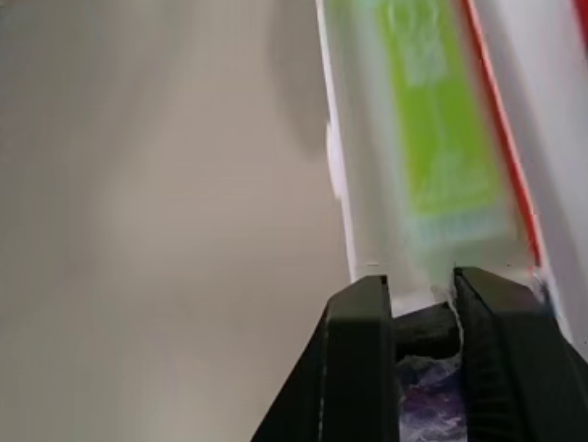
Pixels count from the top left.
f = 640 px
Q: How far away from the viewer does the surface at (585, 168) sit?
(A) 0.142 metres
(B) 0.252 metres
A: A
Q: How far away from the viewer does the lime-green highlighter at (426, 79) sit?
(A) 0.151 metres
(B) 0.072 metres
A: A
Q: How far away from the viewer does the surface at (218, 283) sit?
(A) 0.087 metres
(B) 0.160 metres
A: B
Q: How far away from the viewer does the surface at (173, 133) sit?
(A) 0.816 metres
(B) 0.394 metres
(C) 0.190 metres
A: C
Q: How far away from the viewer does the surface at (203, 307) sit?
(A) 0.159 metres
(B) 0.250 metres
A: A
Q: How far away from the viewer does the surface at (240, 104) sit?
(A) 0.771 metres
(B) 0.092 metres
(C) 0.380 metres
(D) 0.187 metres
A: D
